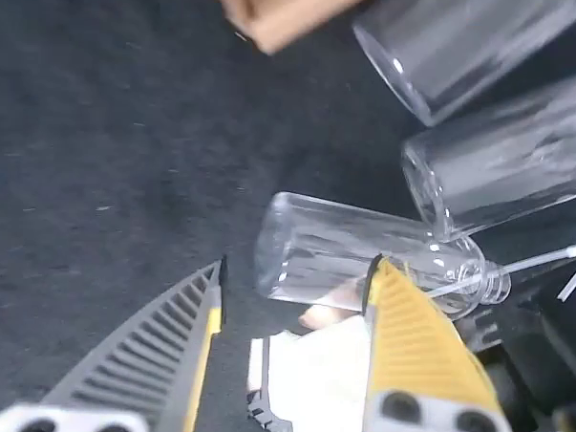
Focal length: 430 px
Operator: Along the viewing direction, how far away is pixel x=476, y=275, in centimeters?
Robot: 18.0
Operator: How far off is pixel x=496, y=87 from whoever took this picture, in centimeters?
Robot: 17.1
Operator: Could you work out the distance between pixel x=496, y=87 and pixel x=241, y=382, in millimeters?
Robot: 196
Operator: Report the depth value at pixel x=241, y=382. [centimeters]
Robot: 24.9
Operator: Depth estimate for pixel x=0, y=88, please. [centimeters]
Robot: 14.6
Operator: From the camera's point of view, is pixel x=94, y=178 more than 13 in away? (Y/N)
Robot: N.
